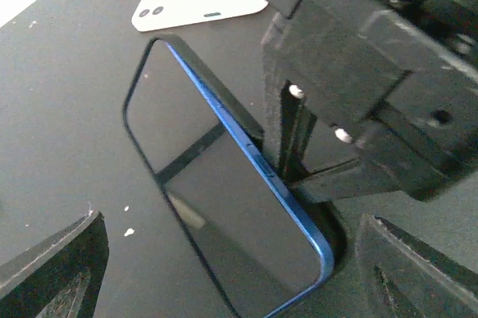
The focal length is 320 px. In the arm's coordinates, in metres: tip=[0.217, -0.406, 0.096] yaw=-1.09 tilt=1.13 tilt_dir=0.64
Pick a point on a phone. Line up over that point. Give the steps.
Phone: pixel (264, 252)
Where the gripper would land: (273, 276)
Gap right in the image ≈ -0.004 m
Gap up in the image ≈ 0.010 m
Image right, in the arm's axes = (cos(yaw), sin(yaw)) = (cos(-1.09), sin(-1.09)) = (0.462, -0.887)
Image up, in the arm's axes = (-sin(yaw), cos(yaw)) = (0.887, 0.462)
Move = gap right × image right + gap up × image up = -0.004 × (0.462, -0.887) + 0.010 × (0.887, 0.462) = (0.007, 0.008) m
Target = tip + move = (0.217, -0.406) + (0.007, 0.008) = (0.224, -0.398) m
Distance to move = √(0.007² + 0.008²) = 0.011 m
Already lined up (within 0.02 m)? 0.011 < 0.02, so yes
